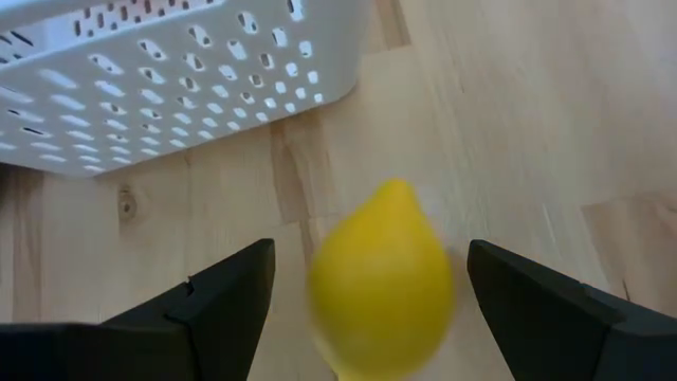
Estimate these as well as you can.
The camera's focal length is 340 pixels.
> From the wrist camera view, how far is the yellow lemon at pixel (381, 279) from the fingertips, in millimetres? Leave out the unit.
9
